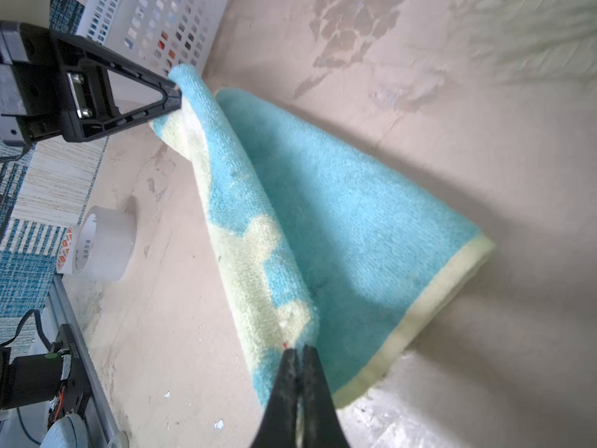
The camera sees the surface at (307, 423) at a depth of 0.063m.
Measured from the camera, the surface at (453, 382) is 0.115m away.
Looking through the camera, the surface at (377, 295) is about 0.116m away.
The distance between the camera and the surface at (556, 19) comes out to 0.118m.
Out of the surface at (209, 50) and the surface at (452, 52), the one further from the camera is the surface at (209, 50).
